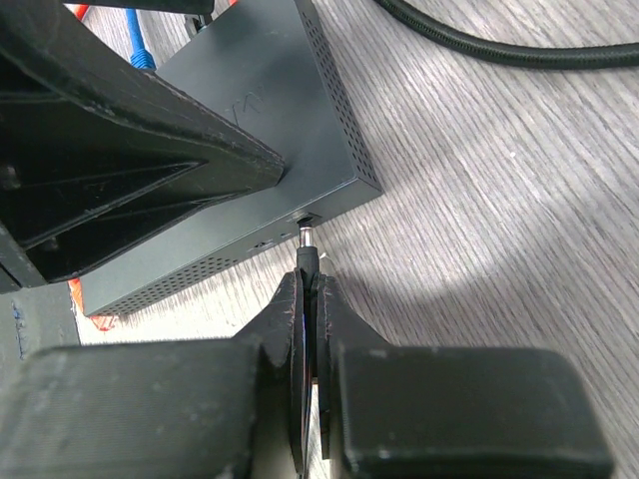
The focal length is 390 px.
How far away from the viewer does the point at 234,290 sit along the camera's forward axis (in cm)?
18.1

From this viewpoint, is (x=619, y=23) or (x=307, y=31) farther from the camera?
(x=307, y=31)

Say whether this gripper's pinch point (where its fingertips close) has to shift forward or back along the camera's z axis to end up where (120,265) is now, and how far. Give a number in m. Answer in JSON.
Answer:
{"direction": "forward", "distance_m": 0.033}

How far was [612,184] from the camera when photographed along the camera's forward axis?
114 millimetres

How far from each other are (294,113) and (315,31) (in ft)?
0.13

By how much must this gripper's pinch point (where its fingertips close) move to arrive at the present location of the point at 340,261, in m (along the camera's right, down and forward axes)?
(0.011, -0.009, 0.006)

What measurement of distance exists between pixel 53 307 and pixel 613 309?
0.30 metres

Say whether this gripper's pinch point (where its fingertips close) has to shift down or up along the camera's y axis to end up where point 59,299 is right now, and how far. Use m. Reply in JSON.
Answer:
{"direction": "down", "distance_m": 0.021}

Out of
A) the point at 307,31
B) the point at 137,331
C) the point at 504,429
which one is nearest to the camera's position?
the point at 504,429

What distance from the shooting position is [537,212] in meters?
0.12

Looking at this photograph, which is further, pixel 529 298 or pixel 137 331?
pixel 137 331

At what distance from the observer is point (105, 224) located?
115mm

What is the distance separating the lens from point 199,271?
17.4cm

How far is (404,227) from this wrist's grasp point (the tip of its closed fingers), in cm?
4.1

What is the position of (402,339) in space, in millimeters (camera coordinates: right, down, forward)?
(29, 36, 140)

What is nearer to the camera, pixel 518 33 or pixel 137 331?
pixel 518 33

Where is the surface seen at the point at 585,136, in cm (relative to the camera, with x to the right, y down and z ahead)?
(8.1, -3.2, 11.9)

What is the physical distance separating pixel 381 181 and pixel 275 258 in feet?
0.19

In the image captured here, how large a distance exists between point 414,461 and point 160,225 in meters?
0.11

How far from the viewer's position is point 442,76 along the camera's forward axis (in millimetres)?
143

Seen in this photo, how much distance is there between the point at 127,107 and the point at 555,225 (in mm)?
121

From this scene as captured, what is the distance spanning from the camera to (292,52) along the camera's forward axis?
0.15 metres

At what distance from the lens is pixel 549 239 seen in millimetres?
121

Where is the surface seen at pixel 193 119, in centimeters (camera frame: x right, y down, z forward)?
(-3.1, -2.9, 9.5)

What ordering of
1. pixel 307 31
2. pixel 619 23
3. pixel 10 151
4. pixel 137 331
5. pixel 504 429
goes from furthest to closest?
pixel 137 331 > pixel 307 31 > pixel 619 23 > pixel 10 151 > pixel 504 429

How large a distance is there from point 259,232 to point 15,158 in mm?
79

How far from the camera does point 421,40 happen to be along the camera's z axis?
14.8cm
